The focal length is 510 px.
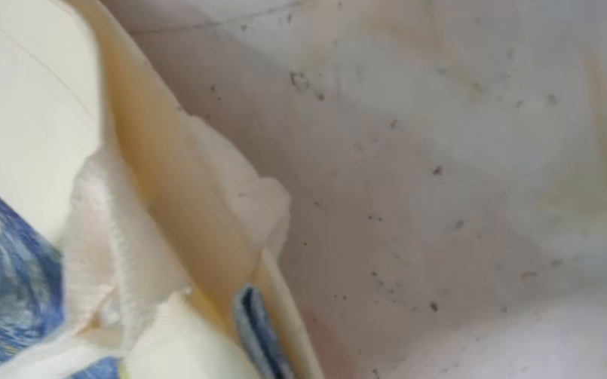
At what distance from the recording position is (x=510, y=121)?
0.103m

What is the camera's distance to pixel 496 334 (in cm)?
12.0

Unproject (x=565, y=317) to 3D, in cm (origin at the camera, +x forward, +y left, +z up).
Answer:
(11.0, -5.6, -2.6)

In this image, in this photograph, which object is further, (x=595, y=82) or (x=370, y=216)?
(x=370, y=216)

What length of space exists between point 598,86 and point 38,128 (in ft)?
0.431

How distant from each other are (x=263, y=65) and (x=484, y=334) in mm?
82

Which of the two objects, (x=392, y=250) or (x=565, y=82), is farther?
(x=392, y=250)

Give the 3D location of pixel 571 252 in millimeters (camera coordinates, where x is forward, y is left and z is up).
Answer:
(105, -54, -12)

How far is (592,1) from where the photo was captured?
9.0cm

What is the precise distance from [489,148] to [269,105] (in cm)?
5.5

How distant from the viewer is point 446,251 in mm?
120

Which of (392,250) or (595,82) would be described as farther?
(392,250)

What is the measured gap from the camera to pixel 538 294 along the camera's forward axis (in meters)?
0.111

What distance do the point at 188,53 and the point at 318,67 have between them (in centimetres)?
4.0

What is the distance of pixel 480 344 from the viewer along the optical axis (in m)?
0.123

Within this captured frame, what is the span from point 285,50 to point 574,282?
8.0 centimetres

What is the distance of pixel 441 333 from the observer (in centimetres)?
12.8

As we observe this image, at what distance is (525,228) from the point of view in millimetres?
108

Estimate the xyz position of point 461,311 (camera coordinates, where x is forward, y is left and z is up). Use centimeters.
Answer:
(12.3, -3.8, -2.8)

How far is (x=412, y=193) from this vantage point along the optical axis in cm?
12.0
